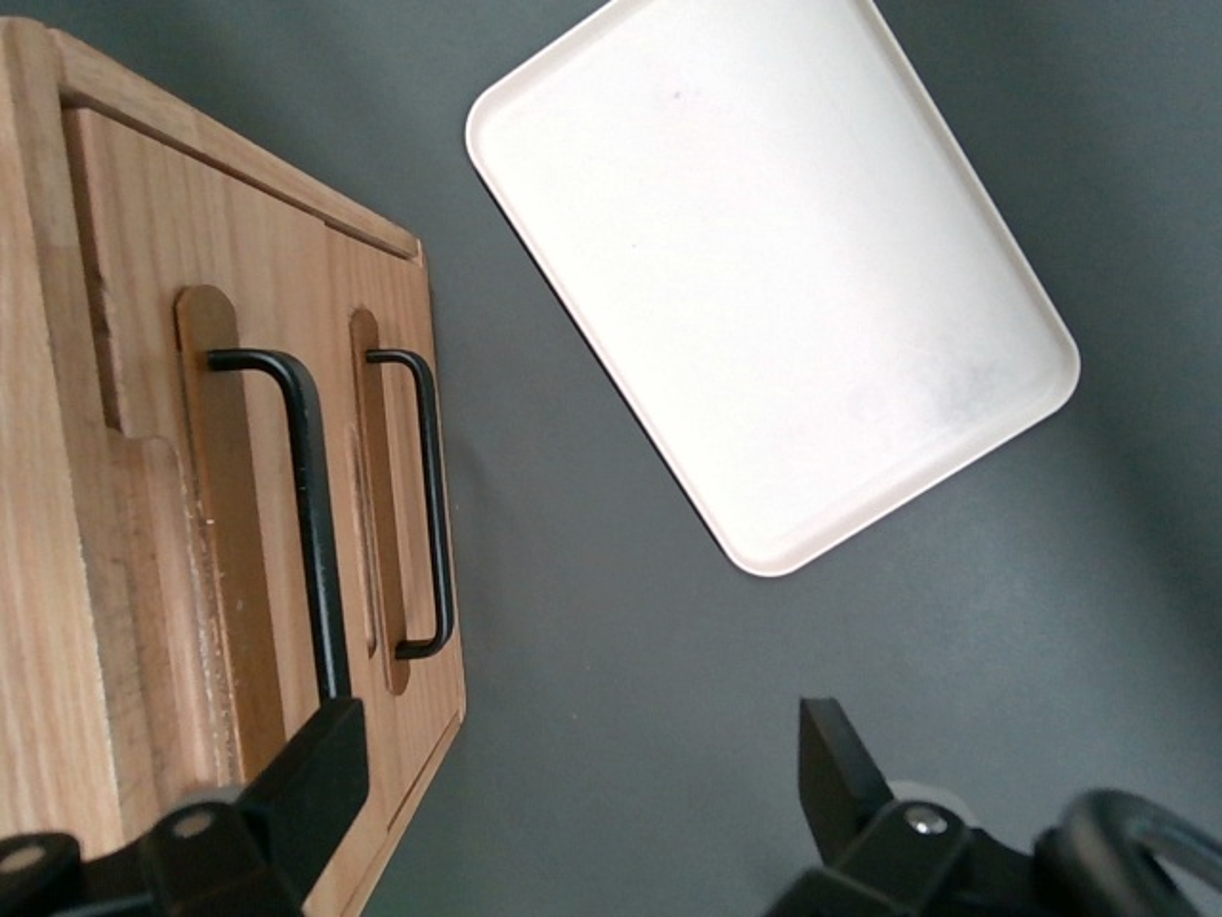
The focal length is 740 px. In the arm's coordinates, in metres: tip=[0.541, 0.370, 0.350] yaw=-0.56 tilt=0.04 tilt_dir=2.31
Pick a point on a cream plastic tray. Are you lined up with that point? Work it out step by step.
Cream plastic tray: at (736, 182)
Where the gripper would land: (631, 474)
Error right in the image ≈ 0.073 m
Error up in the image ≈ 0.194 m
Image right, in the arm's axes = (cos(yaw), sin(yaw)) = (cos(-0.56), sin(-0.56)) = (0.847, -0.531)
Image up, in the arm's axes = (-sin(yaw), cos(yaw)) = (0.531, 0.847)
Move = error right · image right + error up · image up = 0.073 · (0.847, -0.531) + 0.194 · (0.531, 0.847) = (0.165, 0.126) m
New position = tip + move = (0.541, 0.370) + (0.165, 0.126) = (0.706, 0.496) m
Distance to move = √(0.165² + 0.126²) = 0.208 m
Lined up (within 0.02 m)? 0.208 ≥ 0.02, so no
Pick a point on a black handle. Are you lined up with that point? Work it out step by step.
Black handle: at (426, 390)
Where the gripper would land: (631, 474)
Error right in the image ≈ -0.101 m
Error up in the image ≈ 0.063 m
Image right, in the arm's axes = (cos(yaw), sin(yaw)) = (cos(-0.56), sin(-0.56)) = (0.847, -0.531)
Image up, in the arm's axes = (-sin(yaw), cos(yaw)) = (0.531, 0.847)
Move = error right · image right + error up · image up = -0.101 · (0.847, -0.531) + 0.063 · (0.531, 0.847) = (-0.052, 0.107) m
New position = tip + move = (0.541, 0.370) + (-0.052, 0.107) = (0.489, 0.477) m
Distance to move = √((-0.052)² + 0.107²) = 0.119 m
Lined up (within 0.02 m)? 0.119 ≥ 0.02, so no
